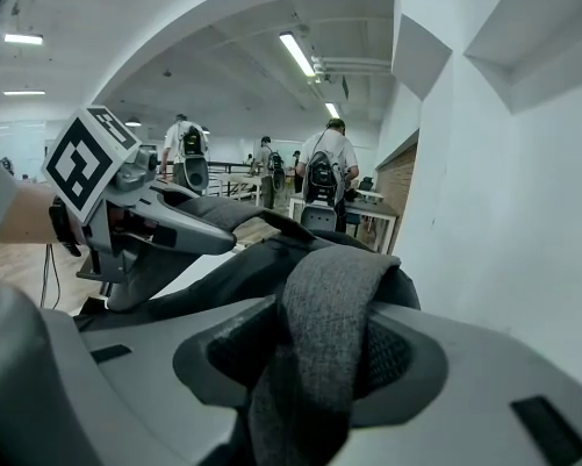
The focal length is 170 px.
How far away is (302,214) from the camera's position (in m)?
1.620

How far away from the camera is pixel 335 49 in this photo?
6.655 ft

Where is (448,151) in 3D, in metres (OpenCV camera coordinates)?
(0.418, -0.205, 0.332)

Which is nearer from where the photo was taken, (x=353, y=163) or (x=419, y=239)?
(x=419, y=239)

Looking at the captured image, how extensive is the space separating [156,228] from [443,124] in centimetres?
69.5

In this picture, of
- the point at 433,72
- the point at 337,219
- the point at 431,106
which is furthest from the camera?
the point at 337,219

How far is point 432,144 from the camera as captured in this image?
45.4cm

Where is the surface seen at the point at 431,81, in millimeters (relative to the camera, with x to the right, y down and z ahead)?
(535, -564, 405)

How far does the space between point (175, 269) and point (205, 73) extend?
505.7 centimetres

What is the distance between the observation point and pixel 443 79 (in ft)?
1.052

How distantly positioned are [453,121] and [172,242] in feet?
2.065

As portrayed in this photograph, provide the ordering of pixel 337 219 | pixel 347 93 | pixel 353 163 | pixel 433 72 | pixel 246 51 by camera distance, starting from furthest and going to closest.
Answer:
pixel 347 93 > pixel 246 51 > pixel 337 219 > pixel 353 163 > pixel 433 72

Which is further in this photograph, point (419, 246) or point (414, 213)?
point (414, 213)

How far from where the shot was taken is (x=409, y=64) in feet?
1.402

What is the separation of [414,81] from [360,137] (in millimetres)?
5501

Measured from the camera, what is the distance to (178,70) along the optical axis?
8.758 feet

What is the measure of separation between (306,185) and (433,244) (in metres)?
1.276

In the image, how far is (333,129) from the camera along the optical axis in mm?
1484

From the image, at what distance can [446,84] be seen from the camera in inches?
11.94

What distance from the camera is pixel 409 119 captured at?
1059mm

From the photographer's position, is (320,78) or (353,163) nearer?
(353,163)

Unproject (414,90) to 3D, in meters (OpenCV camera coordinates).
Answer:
(0.575, -0.657, 0.550)

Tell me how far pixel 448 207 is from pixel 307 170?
3.971 feet
